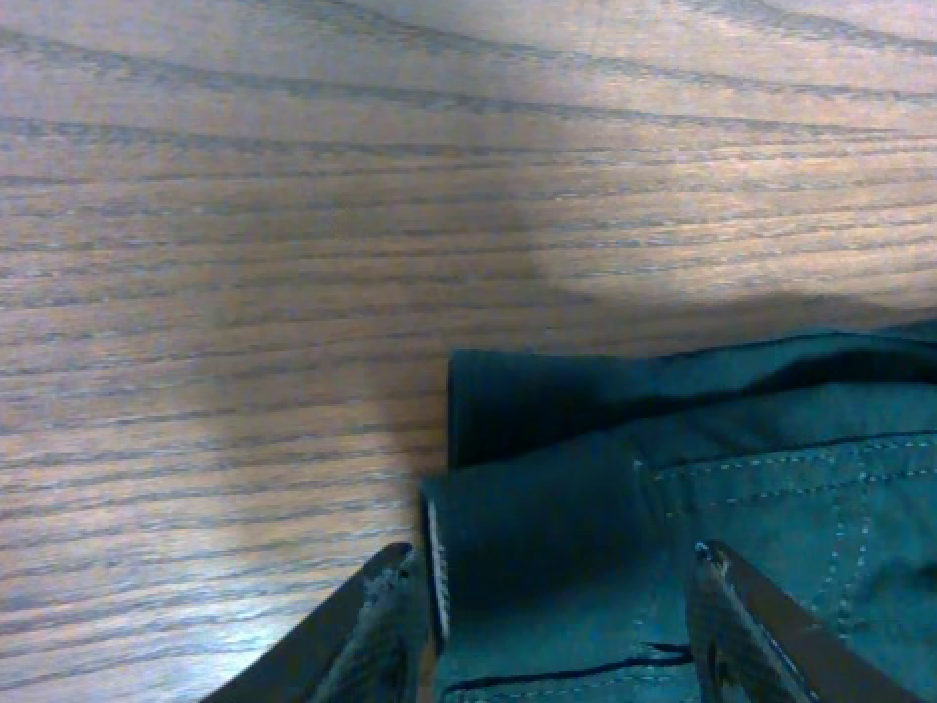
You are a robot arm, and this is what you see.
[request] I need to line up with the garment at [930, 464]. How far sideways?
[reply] 8.6 centimeters right.
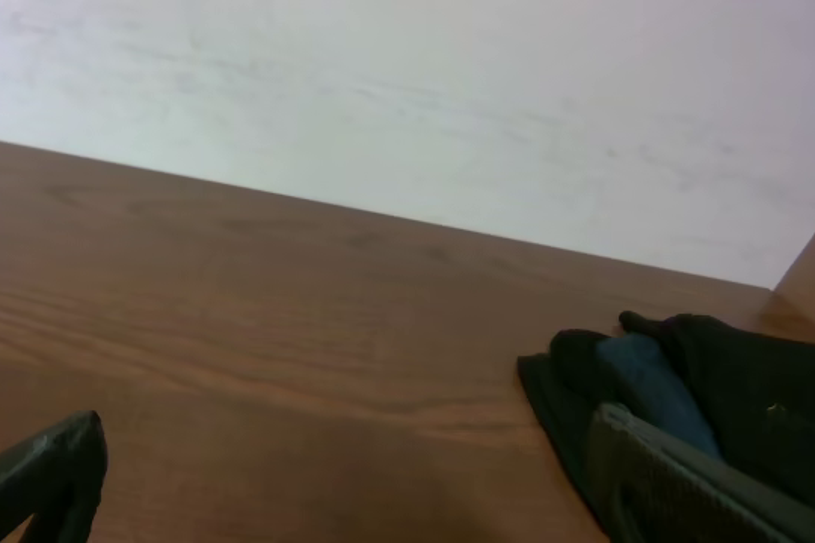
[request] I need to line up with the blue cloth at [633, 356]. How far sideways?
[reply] 23.5 centimeters right.
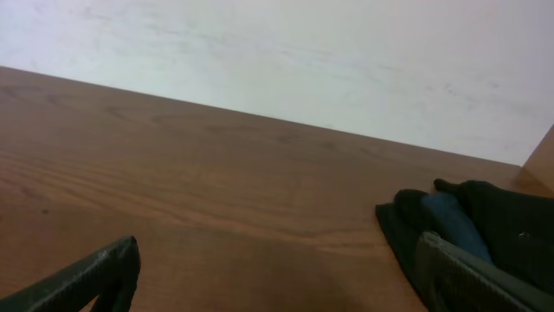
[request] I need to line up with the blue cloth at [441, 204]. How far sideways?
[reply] 23.4 centimeters right.
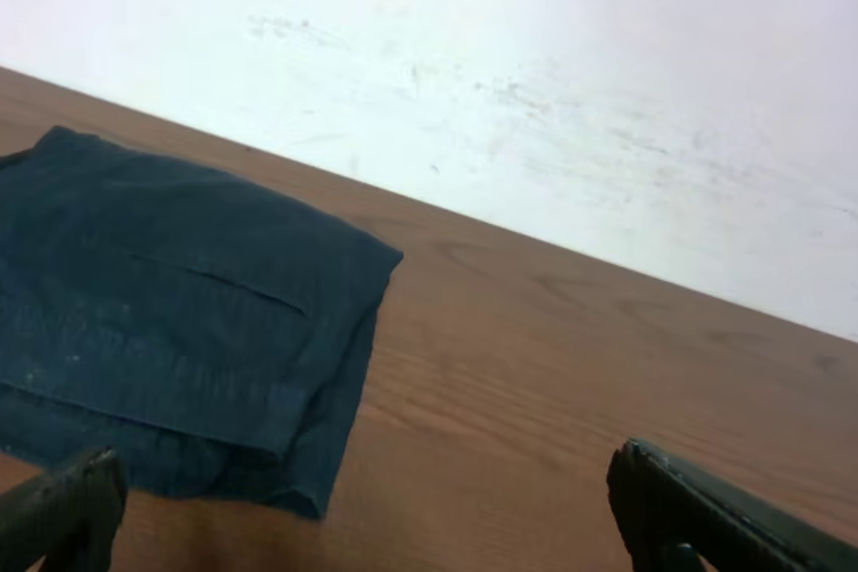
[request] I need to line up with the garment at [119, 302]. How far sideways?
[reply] 13.1 centimeters left.
